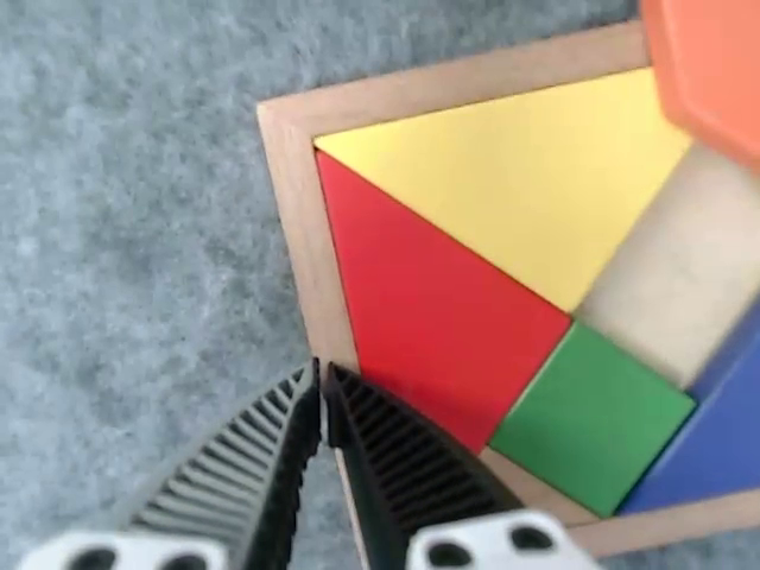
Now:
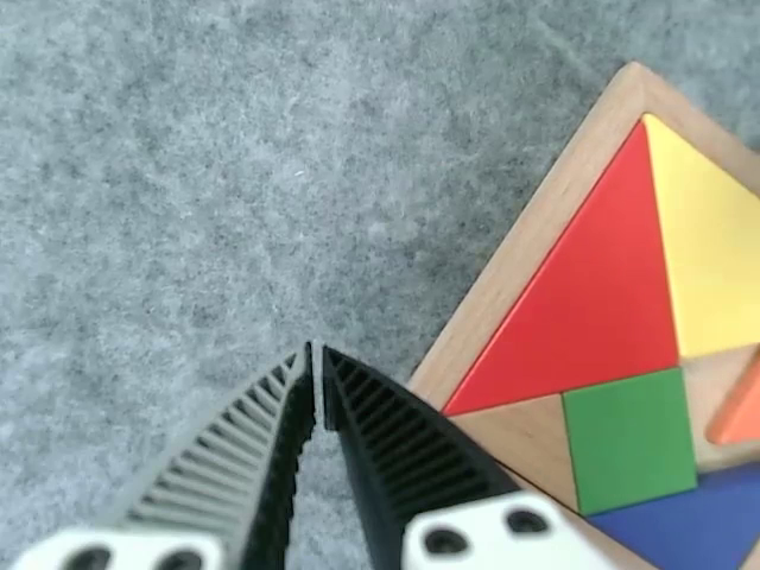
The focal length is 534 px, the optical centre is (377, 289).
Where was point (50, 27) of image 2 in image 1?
out of view
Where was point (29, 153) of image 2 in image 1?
out of view
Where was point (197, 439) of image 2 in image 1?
on the gripper
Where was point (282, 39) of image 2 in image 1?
out of view
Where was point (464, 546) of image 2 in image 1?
on the gripper
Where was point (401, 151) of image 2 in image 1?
[51, 141]
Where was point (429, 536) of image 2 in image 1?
on the gripper
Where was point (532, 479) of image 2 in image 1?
hidden
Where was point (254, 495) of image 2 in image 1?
on the gripper
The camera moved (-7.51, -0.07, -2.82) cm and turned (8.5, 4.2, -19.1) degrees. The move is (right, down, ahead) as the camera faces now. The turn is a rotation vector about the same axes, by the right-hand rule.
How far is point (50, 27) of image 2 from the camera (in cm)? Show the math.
Match in image 1: out of view, so can't triangulate
Estimated depth ≈ 14.0 cm
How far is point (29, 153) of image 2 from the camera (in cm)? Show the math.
Match in image 1: out of view, so can't triangulate
Estimated depth ≈ 14.2 cm
